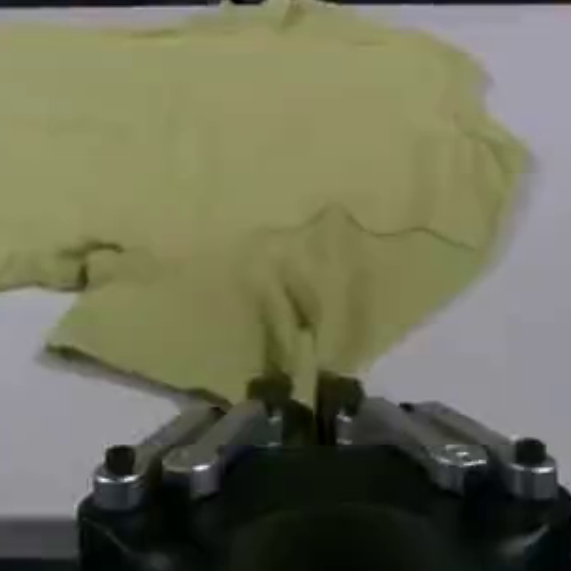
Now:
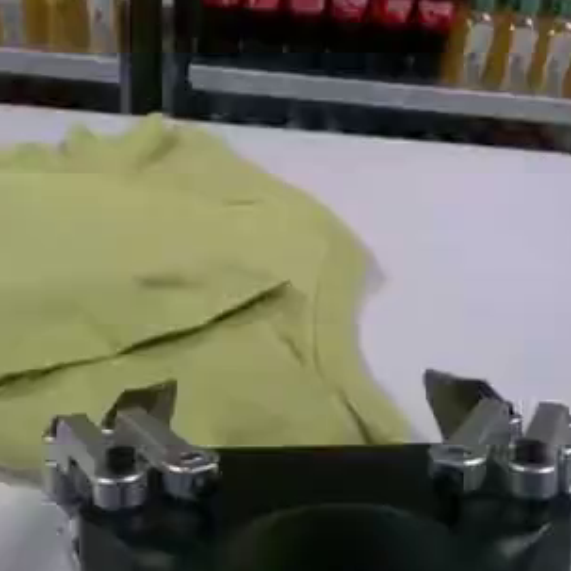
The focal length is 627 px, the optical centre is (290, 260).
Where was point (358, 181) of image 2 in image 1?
[457, 39]
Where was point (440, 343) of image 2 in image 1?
[547, 140]
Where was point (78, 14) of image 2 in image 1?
out of view
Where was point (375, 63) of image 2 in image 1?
out of view
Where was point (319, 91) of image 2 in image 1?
out of view
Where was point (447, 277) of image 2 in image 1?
[546, 99]
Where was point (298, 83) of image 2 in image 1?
out of view
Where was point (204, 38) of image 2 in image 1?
out of view
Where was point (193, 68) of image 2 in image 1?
out of view
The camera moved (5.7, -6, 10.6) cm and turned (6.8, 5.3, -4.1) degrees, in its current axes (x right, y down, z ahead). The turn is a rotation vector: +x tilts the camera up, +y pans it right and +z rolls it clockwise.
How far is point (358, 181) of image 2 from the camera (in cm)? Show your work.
Match in image 1: (457, 39)
Lens distortion: small
Corrected for the turn = (457, 39) rotated by (-6.8, -5.3, 4.1) degrees = (404, 133)
Parallax in y = 133 - 181 = -48 px
Pixels from centre = 133 - 260 = -127 px
Depth = (focal length * move down - pixels from centre * move ahead) / parallax = (627 * (-6) - (-127) * 10.6) / (-48) = (-3762 - (-1346.2)) / (-48) = -2415.8 / (-48) = 50.3 cm
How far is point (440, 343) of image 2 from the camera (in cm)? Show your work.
Match in image 1: (547, 140)
Lens distortion: small
Corrected for the turn = (547, 140) rotated by (-6.8, -5.3, 4.1) degrees = (483, 234)
Parallax in y = 234 - 343 = -109 px
Pixels from centre = 234 - 260 = -26 px
Depth = (focal length * move down - pixels from centre * move ahead) / parallax = (627 * (-6) - (-26) * 10.6) / (-109) = (-3762 - (-275.6)) / (-109) = -3486.4 / (-109) = 32.0 cm
